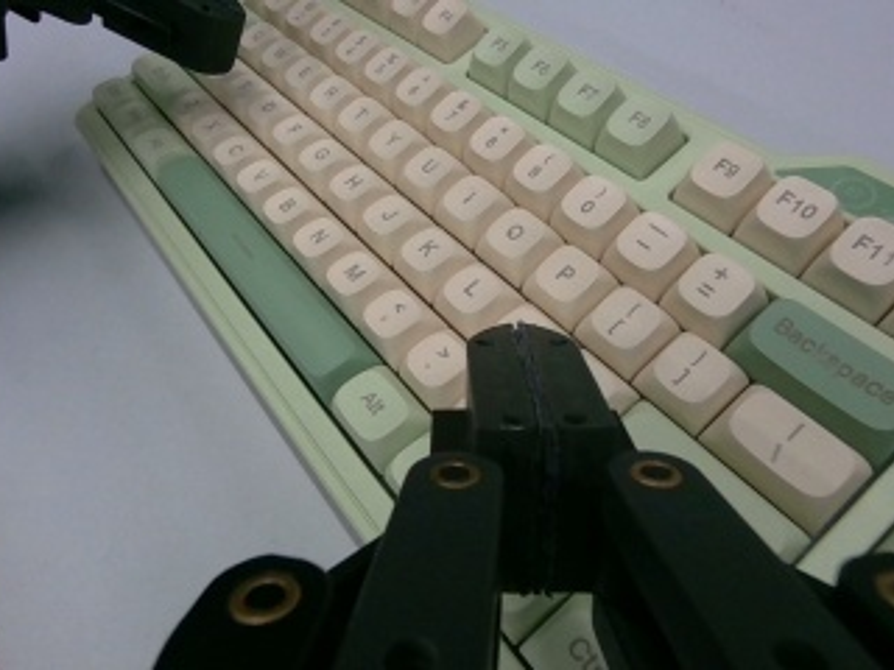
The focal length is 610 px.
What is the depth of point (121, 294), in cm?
21.9
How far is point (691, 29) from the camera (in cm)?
23.8
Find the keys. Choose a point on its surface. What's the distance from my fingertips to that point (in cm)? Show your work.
Where the fingertips would meet: pixel (510, 370), depth ≈ 11.2 cm
Keys: pixel (487, 238), depth ≈ 16.1 cm
Forward = object depth - fingertip depth = 16.1 - 11.2 = 4.9 cm
Right of the fingertips ≈ -0.2 cm
Down from the fingertips ≈ -3.2 cm
Straight-line distance = √(forward² + right² + down²) = √(4.9² + (-0.2)² + (-3.2)²) = 5.9 cm
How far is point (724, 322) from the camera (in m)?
0.133
